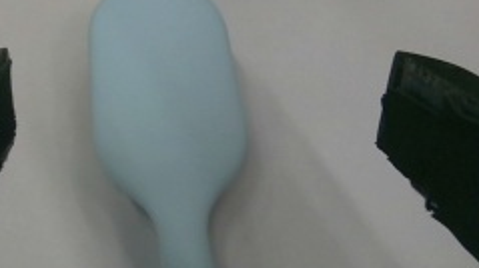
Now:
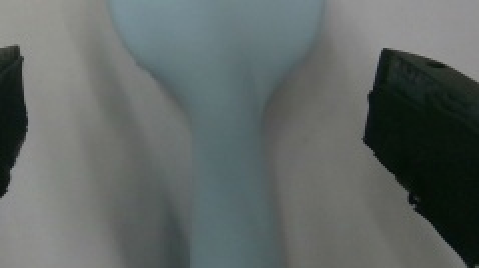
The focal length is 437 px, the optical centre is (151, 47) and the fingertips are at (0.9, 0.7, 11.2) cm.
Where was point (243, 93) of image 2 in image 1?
[194, 199]
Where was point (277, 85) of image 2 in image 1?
[219, 193]
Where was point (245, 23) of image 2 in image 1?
[193, 148]
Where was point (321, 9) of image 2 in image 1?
[247, 138]
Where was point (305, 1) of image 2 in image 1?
[234, 131]
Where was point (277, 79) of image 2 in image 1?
[219, 189]
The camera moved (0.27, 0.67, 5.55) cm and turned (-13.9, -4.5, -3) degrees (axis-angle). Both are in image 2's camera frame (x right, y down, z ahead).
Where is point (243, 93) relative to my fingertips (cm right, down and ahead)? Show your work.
In image 1: (194, 199)
Lens distortion: small
With the camera's turn undone = (194, 199) rotated by (13.9, 4.5, 3) degrees = (221, 91)
Shift in x = 221 − 243 = -22 px
Pixels from centre = 221 − 151 = 70 px
Depth = (focal length × move right − pixels from centre × move ahead) ÷ shift = (437 × 0.27 − 70 × 5.55) ÷ (-22) = (117.99 − 388.5) ÷ (-22) = -270.51 ÷ (-22) = 12.3 cm
Right of the camera = (x − centre x) × depth ÷ focal length = (243 − 151) × 12.3 ÷ 437 = 2.6 cm
Down from the camera = (y − centre y) × depth ÷ focal length = (93 − 47) × 12.3 ÷ 437 = 1.3 cm
From the fingertips = (right, down, depth) − fingertips = (2.6, 1.3, 12.3) − (0.9, 0.7, 11.2) = (1.7, 0.6, 1.1) cm
Between the fingers? maybe
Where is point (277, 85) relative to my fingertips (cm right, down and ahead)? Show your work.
In image 1: (219, 193)
Lens distortion: small
With the camera's turn undone = (219, 193) rotated by (13.9, 4.5, 3) degrees = (246, 87)
Shift in x = 246 − 277 = -31 px
Pixels from centre = 246 − 151 = 95 px
Depth = (focal length × move right − pixels from centre × move ahead) ÷ shift = (437 × 0.27 − 95 × 5.55) ÷ (-31) = (117.99 − 527.25) ÷ (-31) = -409.26 ÷ (-31) = 13.2 cm
Right of the camera = (x − centre x) × depth ÷ focal length = (277 − 151) × 13.2 ÷ 437 = 3.8 cm
Down from the camera = (y − centre y) × depth ÷ focal length = (85 − 47) × 13.2 ÷ 437 = 1.1 cm
From the fingertips = (right, down, depth) − fingertips = (3.8, 1.1, 13.2) − (0.9, 0.7, 11.2) = (2.9, 0.4, 2.0) cm
Between the fingers? no
